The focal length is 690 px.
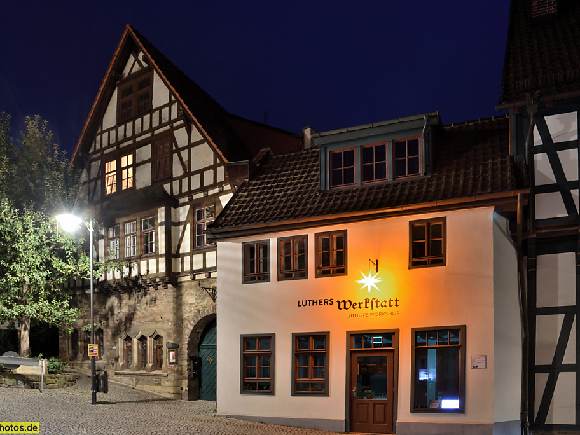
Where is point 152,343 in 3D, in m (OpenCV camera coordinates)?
(-5.10, 4.67, 25.59)

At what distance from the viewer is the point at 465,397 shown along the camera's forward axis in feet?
50.4

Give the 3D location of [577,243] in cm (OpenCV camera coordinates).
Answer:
(655, 60, 1559)

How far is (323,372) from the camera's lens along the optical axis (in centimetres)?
1759

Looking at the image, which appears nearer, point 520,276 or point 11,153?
point 520,276

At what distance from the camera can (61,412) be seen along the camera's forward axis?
18.0 m

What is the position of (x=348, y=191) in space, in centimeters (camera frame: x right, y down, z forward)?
(157, -71, 1857)

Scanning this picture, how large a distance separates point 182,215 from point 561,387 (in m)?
14.5

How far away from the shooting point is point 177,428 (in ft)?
52.9

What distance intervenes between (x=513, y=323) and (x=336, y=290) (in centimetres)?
438

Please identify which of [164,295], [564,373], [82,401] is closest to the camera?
[564,373]

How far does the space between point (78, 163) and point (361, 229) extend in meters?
16.2

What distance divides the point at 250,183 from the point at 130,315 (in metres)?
8.61

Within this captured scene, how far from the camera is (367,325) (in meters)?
17.0

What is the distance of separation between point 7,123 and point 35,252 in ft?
19.8

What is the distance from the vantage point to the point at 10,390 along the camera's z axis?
2234cm

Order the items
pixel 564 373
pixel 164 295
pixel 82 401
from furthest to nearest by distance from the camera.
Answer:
pixel 164 295, pixel 82 401, pixel 564 373

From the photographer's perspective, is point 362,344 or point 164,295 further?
point 164,295

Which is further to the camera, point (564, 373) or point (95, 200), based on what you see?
point (95, 200)

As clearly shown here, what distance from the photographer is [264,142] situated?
93.5 feet

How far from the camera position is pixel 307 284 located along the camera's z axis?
18139 millimetres

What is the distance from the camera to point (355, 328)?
17.2 meters

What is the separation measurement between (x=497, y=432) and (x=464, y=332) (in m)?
2.26
